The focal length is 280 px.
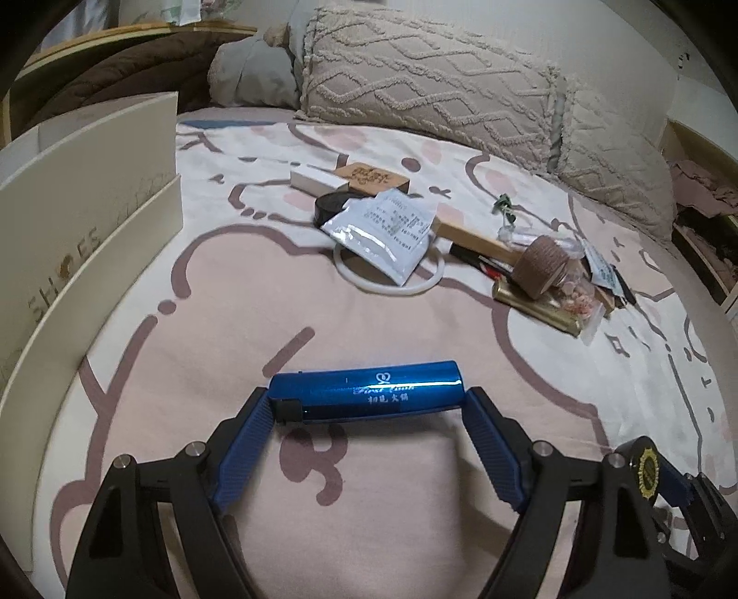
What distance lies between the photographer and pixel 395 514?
0.301 ft

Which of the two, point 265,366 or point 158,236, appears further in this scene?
point 158,236

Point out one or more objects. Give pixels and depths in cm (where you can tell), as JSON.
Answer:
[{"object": "ring", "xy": [391, 288]}, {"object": "box", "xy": [92, 194]}, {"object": "pouch", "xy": [383, 230], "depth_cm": 19.2}, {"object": "bedspread", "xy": [286, 295], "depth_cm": 16.1}]

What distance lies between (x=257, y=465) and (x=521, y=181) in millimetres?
428

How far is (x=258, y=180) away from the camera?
0.839 ft

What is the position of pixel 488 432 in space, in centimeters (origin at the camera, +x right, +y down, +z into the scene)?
(4.2, 3.9, 8.4)

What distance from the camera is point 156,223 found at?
0.16 meters

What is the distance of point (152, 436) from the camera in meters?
0.09

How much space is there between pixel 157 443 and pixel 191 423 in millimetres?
20

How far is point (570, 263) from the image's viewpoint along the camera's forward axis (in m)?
0.18

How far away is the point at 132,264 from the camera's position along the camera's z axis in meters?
0.14

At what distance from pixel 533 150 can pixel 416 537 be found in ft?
2.66

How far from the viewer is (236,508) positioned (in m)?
0.08

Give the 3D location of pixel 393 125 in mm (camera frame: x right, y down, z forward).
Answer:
(64, -443, 545)

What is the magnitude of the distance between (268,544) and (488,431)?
0.297 feet

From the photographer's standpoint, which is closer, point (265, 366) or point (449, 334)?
point (265, 366)

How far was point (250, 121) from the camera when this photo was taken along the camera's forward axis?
372 millimetres

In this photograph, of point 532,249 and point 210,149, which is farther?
point 210,149
